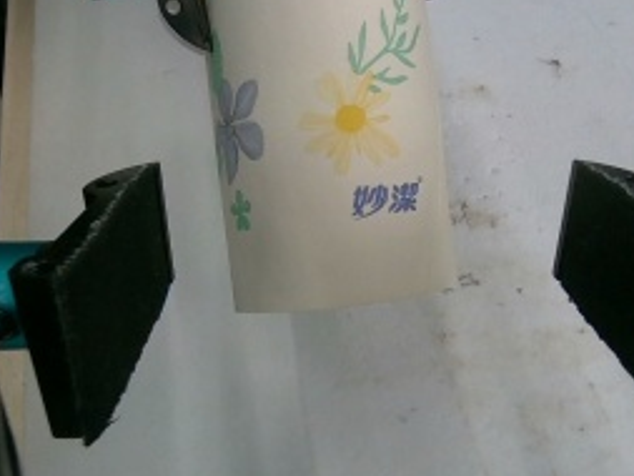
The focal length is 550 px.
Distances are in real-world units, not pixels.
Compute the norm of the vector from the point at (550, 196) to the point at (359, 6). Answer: 165 millimetres
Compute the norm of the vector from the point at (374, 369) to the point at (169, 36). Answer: 189 millimetres
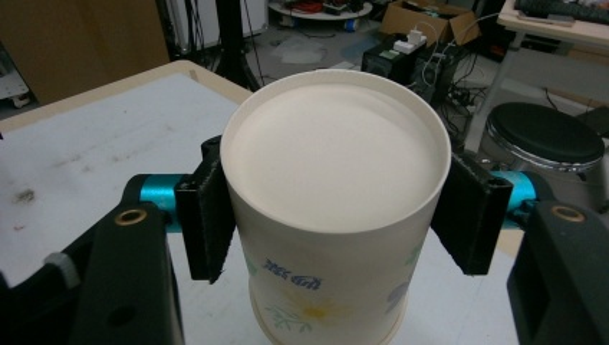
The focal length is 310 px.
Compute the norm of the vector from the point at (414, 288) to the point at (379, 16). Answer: 3220 millimetres
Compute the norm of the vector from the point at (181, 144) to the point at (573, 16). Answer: 1321 millimetres
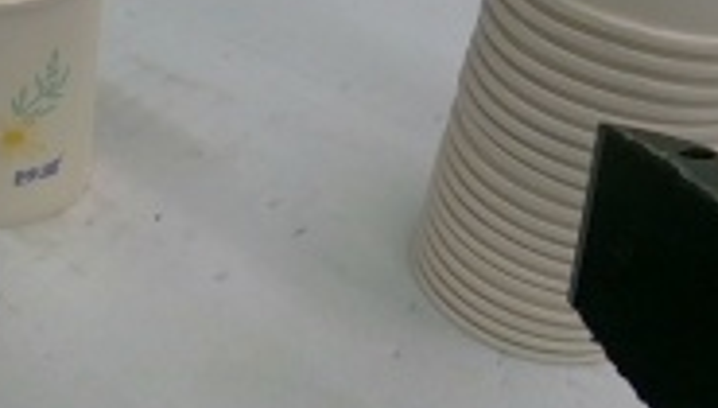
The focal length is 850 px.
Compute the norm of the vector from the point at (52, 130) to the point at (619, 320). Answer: 173 millimetres
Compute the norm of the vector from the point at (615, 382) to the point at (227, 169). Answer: 135 millimetres
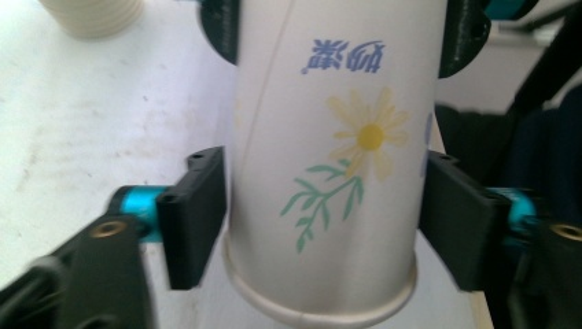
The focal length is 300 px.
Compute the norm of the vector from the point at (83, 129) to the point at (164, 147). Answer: 62 millimetres
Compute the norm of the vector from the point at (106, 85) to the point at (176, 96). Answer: 57 millimetres
